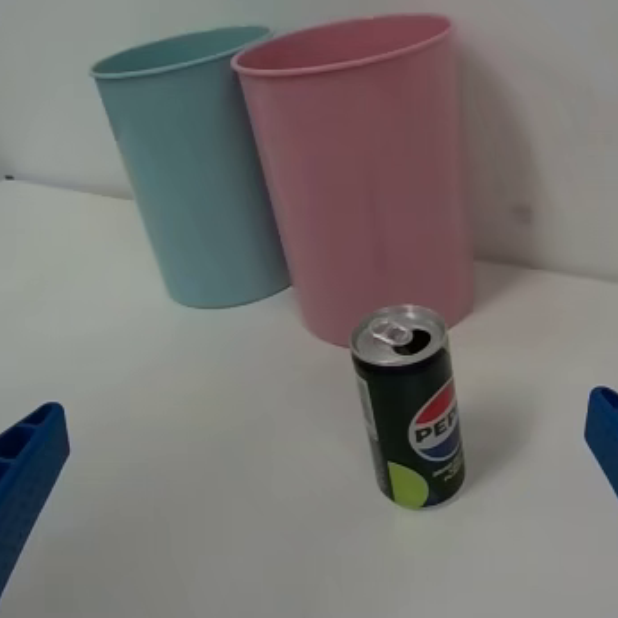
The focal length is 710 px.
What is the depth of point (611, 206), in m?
0.54
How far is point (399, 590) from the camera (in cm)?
35.0
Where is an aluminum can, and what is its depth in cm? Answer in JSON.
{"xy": [411, 408], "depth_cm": 36.1}
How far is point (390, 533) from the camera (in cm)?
38.2
